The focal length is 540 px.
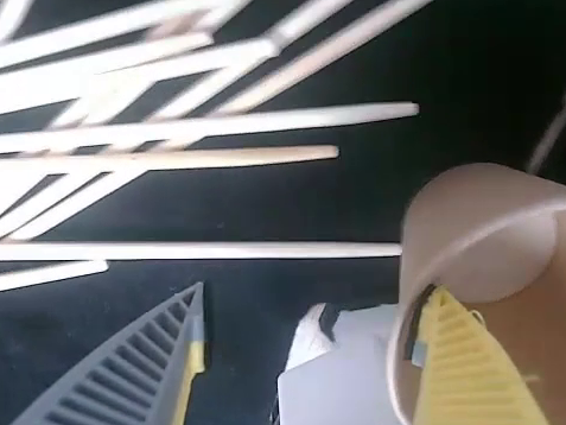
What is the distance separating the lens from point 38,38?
0.574 feet

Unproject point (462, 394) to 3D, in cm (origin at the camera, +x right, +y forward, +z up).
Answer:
(3.1, 9.5, -3.2)

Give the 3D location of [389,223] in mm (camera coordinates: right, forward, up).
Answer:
(40, 205, -4)

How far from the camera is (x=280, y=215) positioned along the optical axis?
0.665 ft

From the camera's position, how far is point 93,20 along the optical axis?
0.17 m

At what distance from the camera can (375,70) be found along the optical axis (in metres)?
0.18

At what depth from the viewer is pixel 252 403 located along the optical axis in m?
0.24

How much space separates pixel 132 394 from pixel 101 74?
4.77 inches

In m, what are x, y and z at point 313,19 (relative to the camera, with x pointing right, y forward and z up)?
(0.010, 0.176, 0.062)

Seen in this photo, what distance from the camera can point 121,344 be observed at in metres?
0.10

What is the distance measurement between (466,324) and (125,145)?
0.13 metres

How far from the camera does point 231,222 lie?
0.667 ft

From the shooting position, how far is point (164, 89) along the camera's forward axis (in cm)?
18.3

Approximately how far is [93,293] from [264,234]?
7.3cm

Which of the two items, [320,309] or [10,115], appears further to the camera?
[320,309]

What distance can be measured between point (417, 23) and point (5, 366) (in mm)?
209

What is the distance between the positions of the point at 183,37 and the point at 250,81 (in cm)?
2.6

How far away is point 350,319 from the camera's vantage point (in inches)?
8.63

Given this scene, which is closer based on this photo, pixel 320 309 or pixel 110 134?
pixel 110 134

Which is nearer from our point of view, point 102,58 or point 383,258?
point 102,58

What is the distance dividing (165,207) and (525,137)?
131mm
